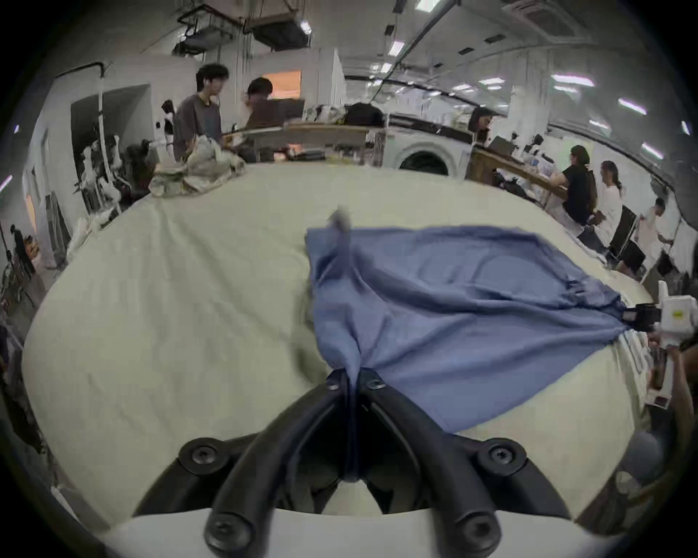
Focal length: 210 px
please estimate depth for the surface at (189, 410)
A. 2.6 centimetres B. 5.6 centimetres C. 11.8 centimetres
-> C.
Measure how far the surface at (298, 283) and the surface at (362, 245) are from each other.
A. 3.1 centimetres B. 4.5 centimetres C. 6.7 centimetres D. 9.8 centimetres
-> D.
How far off is the surface at (230, 336) from whoever took this picture?
A. 29.3 centimetres B. 17.7 centimetres C. 48.4 centimetres
-> B.
the surface at (298, 283) vs the surface at (466, 426), which is further away
A. the surface at (298, 283) B. the surface at (466, 426)
-> A.
How far does the camera sit from the surface at (526, 316)?
A. 28.0 centimetres B. 19.2 centimetres C. 9.1 centimetres D. 13.2 centimetres
-> B.
What's farther from the viewpoint: the surface at (362, 245) or the surface at (401, 358)?
A. the surface at (362, 245) B. the surface at (401, 358)
-> A.
Let me check the distance from the surface at (466, 426) to the surface at (230, 336).
A. 49.3 centimetres B. 72.6 centimetres C. 22.7 centimetres D. 33.5 centimetres
-> C.
